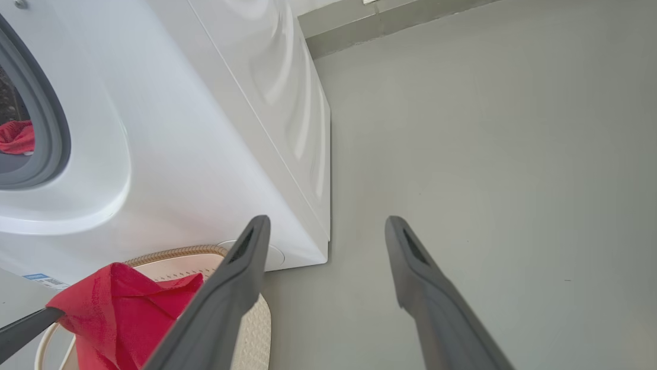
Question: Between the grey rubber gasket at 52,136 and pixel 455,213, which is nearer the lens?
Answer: The grey rubber gasket at 52,136.

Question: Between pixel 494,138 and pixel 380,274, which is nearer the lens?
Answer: Pixel 380,274.

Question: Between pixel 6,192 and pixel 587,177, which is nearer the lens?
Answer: Pixel 6,192.

